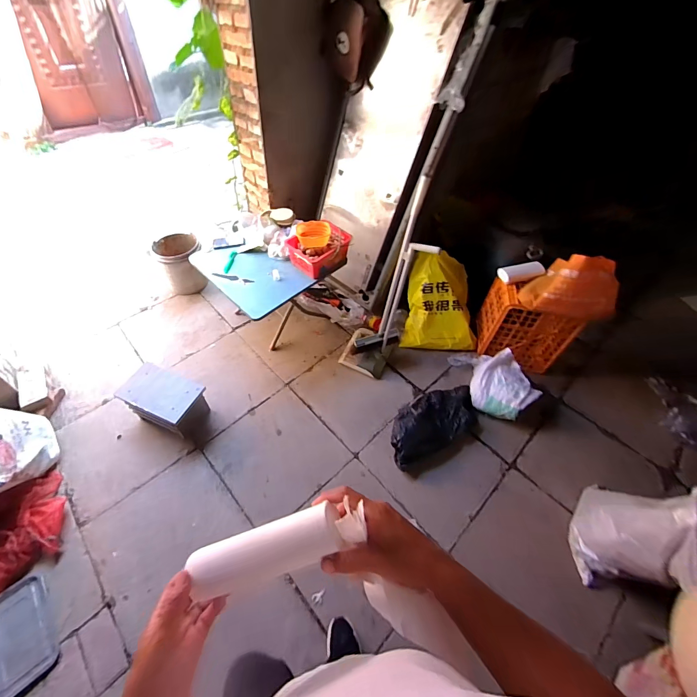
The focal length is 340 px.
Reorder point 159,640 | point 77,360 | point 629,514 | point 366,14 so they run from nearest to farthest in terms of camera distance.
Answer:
point 159,640
point 629,514
point 366,14
point 77,360

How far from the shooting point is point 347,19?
4.816 ft

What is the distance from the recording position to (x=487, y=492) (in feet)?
5.233

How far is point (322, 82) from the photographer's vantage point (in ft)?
5.721

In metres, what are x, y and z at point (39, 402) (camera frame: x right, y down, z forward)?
(-1.527, 0.265, 1.589)

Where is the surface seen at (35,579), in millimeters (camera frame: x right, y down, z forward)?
(-1174, 859, 1235)

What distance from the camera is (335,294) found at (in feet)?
7.566

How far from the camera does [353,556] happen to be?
1.310 ft

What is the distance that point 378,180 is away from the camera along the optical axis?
5.885 feet

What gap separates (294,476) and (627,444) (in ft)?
5.529

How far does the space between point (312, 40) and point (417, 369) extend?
1.815 meters

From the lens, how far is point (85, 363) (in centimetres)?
189.1

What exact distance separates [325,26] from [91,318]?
2.342 meters

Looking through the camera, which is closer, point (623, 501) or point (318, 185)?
point (623, 501)

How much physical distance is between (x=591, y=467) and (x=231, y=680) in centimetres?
172.1

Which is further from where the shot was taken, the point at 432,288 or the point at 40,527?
the point at 432,288

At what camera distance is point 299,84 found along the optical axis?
1693 millimetres

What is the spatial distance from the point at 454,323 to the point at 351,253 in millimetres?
755

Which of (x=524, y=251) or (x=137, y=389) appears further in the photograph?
(x=524, y=251)

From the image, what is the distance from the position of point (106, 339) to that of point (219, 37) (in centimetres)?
177.4

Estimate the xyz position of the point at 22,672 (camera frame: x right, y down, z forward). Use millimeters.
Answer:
(-1072, 1059, 1094)

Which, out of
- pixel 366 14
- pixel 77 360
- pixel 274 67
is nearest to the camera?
pixel 366 14

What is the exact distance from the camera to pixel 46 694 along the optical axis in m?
1.058
